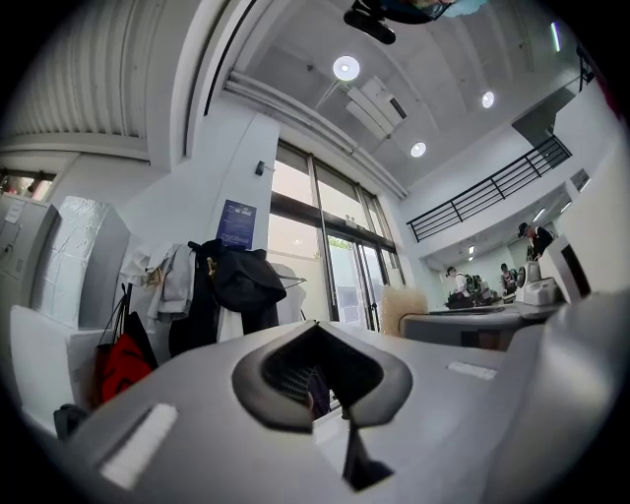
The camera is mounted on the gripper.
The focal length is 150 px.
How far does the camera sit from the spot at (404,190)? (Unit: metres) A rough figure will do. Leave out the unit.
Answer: 4.93
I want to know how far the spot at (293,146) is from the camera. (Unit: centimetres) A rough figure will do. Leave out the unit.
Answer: 304
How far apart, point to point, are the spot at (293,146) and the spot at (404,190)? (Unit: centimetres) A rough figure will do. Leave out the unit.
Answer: 434
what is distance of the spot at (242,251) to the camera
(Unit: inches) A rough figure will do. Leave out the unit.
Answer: 36
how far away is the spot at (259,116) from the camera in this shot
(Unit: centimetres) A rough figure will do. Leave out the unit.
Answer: 216
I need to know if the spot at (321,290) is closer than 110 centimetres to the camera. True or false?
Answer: false
